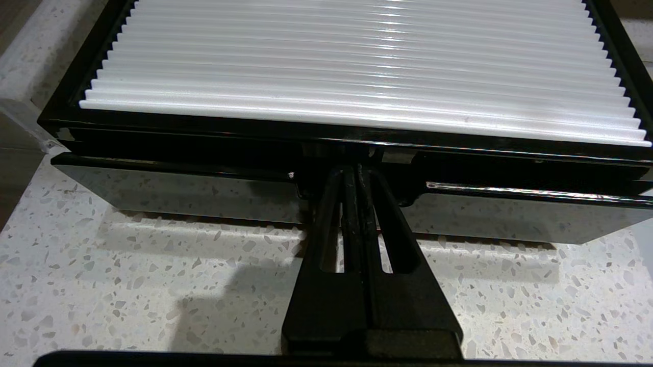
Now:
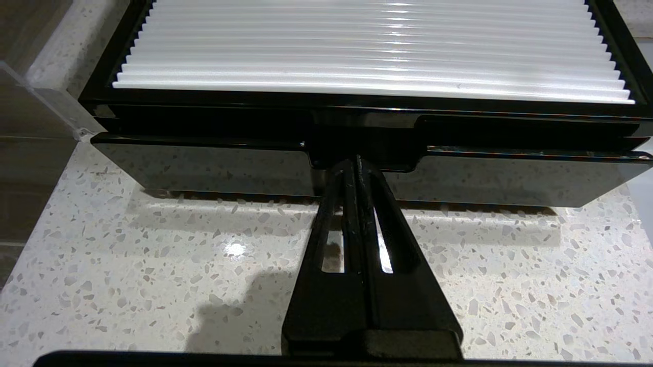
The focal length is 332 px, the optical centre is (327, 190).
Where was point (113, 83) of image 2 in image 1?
[80, 102]
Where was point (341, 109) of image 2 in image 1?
[338, 143]
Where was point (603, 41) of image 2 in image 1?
[616, 74]
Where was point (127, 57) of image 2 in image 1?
[98, 71]
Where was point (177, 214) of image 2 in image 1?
[154, 240]
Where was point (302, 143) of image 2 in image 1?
[290, 174]
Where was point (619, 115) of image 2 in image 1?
[635, 159]
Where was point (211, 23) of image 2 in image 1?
[195, 36]
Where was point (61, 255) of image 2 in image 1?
[19, 285]
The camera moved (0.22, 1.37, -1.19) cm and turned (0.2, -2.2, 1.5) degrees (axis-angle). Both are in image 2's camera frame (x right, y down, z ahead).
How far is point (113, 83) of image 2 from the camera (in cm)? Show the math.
In image 1: (80, 102)
Lens distortion: small
With the camera's turn undone = (80, 102) rotated by (-0.2, 2.2, -1.5) degrees = (97, 112)
Shift in y = 112 − 83 = 29 px
Pixels from centre = 112 − 190 = -78 px
Depth = (focal length × move down − pixels from centre × move ahead) ÷ shift = (332 × 1.37 − (-78) × (-1.19)) ÷ 29 = (454.84 − 92.82) ÷ 29 = 362.02 ÷ 29 = 12.5 cm
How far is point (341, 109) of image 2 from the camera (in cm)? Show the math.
In image 1: (338, 143)
Lens distortion: small
With the camera's turn undone = (338, 143) rotated by (-0.2, 2.2, -1.5) degrees = (350, 144)
Shift in y = 144 − 109 = 35 px
Pixels from centre = 144 − 190 = -46 px
Depth = (focal length × move down − pixels from centre × move ahead) ÷ shift = (332 × 1.37 − (-46) × (-1.19)) ÷ 35 = (454.84 − 54.74) ÷ 35 = 400.1 ÷ 35 = 11.4 cm
